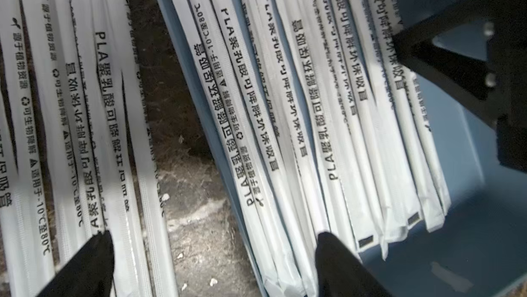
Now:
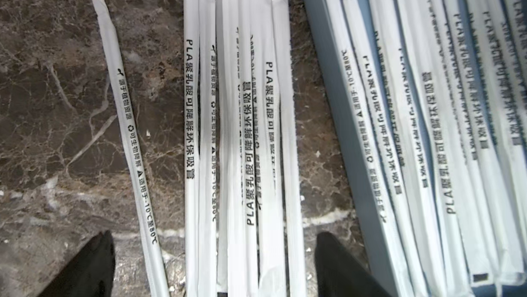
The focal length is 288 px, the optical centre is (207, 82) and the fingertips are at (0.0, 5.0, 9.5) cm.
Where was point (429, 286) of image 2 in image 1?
[315, 263]
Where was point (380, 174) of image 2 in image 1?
[254, 151]
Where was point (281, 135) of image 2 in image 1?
[127, 126]
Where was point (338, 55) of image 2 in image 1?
[187, 12]
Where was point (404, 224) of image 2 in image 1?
[284, 202]
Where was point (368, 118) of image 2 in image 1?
[235, 86]
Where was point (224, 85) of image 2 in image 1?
[35, 72]
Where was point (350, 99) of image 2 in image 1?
[206, 66]
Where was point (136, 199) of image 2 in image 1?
out of view
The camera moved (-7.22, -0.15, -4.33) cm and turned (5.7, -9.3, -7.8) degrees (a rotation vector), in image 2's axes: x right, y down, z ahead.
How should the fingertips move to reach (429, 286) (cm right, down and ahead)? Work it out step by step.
Same point in image 1: (315, 263)
Lens distortion: small
With the camera's turn undone = (315, 263) rotated by (-5.7, 9.3, 7.8) degrees = (351, 341)
Parallax in x = 351 - 429 = -78 px
Pixels from centre = 351 - 207 = 144 px
Depth = (focal length * move right - pixels from centre * move ahead) / parallax = (288 * (-7.22) - 144 * (-4.33)) / (-78) = (-2079.36 - (-623.52)) / (-78) = -1455.84 / (-78) = 18.7 cm
Right of the camera ≈ 14.5 cm
Down from the camera ≈ 12.4 cm
From the fingertips = (right, down, depth) - fingertips = (14.5, 12.4, 18.7) - (0.0, 5.0, 9.5) = (14.5, 7.4, 9.2) cm
Is that point where the fingertips would close? no
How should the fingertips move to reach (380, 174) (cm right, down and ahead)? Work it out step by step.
Same point in image 1: (254, 151)
Lens distortion: small
With the camera's turn undone = (254, 151) rotated by (-5.7, 9.3, 7.8) degrees = (293, 195)
Parallax in x = 293 - 380 = -87 px
Pixels from centre = 293 - 207 = 86 px
Depth = (focal length * move right - pixels from centre * move ahead) / parallax = (288 * (-7.22) - 86 * (-4.33)) / (-87) = (-2079.36 - (-372.38)) / (-87) = -1706.98 / (-87) = 19.6 cm
Right of the camera ≈ 11.8 cm
Down from the camera ≈ 5.9 cm
From the fingertips = (right, down, depth) - fingertips = (11.8, 5.9, 19.6) - (0.0, 5.0, 9.5) = (11.8, 0.9, 10.1) cm
Is that point where the fingertips would close? no
